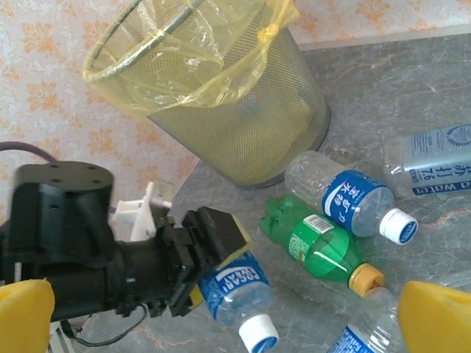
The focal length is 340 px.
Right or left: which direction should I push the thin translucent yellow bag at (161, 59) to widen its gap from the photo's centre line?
Left
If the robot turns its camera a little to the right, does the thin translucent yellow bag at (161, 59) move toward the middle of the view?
No
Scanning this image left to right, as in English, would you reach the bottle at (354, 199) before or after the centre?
After
